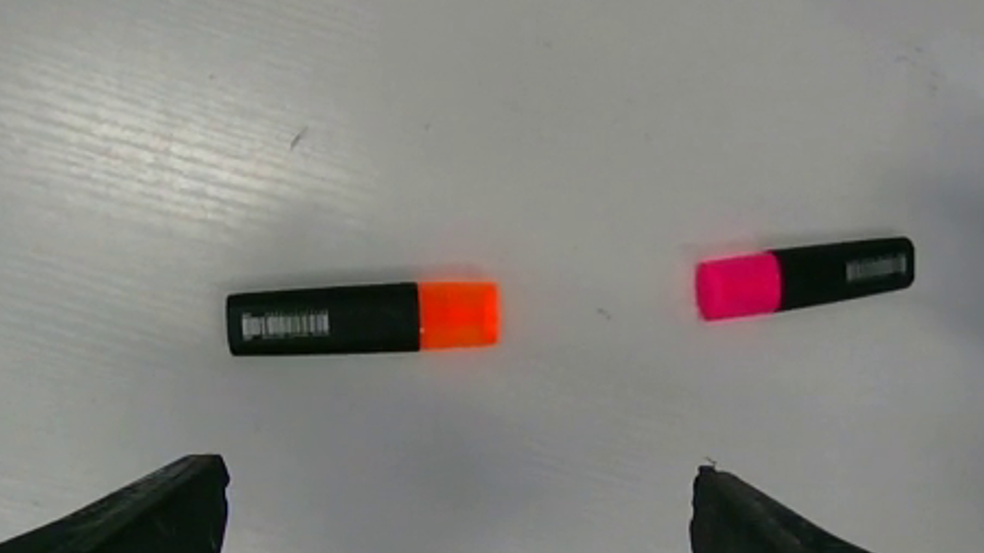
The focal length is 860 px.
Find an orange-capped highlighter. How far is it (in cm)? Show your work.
Pixel: (368, 318)
Edges: (227, 324), (496, 313)
Size in the image = sqrt((496 - 227)**2 + (324 - 313)**2) = 269 px
Actual size ~ 10.3 cm
Distance from the camera = focal length * actual size / size in the image = 860 * 10.3 / 269 = 32.9 cm
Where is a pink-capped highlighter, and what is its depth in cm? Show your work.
Pixel: (797, 278)
Edges: (801, 248), (810, 304)
Size in the image = sqrt((810 - 801)**2 + (304 - 248)**2) = 57 px
Actual size ~ 2.5 cm
Distance from the camera = focal length * actual size / size in the image = 860 * 2.5 / 57 = 37.7 cm
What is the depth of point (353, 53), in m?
0.327
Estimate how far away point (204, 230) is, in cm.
32.6
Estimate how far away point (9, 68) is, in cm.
30.1
